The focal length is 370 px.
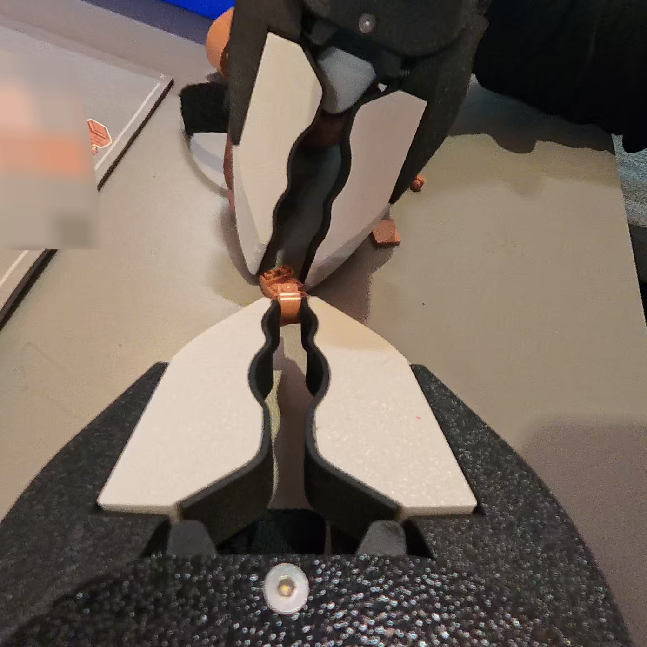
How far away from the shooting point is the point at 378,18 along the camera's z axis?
5.62 inches

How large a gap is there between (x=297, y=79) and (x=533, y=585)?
16.6 cm

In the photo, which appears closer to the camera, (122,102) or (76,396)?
(76,396)

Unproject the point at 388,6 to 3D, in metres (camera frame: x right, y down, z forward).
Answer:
(0.022, -0.114, 0.142)

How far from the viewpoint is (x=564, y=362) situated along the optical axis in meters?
0.216

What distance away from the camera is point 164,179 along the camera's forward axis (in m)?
0.196

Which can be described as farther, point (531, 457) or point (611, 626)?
point (531, 457)

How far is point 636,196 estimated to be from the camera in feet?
6.000

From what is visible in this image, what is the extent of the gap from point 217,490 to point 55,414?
110mm

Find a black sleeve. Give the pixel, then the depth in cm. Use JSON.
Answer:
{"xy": [594, 8], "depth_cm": 24.9}

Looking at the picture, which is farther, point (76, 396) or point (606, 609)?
point (76, 396)

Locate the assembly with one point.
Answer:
[278, 276]

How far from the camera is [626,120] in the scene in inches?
12.49

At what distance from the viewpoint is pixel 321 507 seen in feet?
0.238

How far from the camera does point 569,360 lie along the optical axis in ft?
0.714

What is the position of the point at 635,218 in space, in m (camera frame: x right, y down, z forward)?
(1.296, -0.435, 1.729)

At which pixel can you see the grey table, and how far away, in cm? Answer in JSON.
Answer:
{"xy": [86, 346], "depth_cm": 14.7}

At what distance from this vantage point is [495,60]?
270mm

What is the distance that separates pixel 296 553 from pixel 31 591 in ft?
0.348

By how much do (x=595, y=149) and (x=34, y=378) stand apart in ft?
1.349
